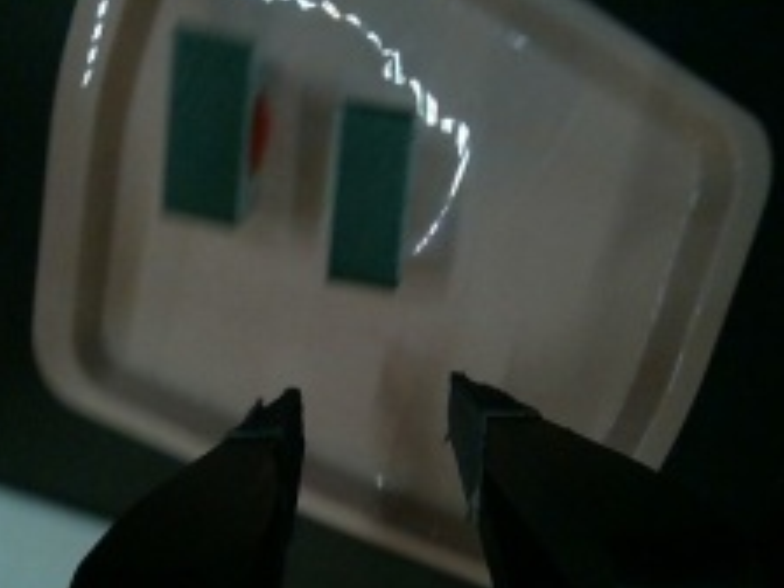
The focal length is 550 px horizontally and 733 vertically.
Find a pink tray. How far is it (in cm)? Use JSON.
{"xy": [617, 148], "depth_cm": 19.2}
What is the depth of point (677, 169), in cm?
19.4
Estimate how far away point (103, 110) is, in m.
0.184
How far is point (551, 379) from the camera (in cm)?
21.1
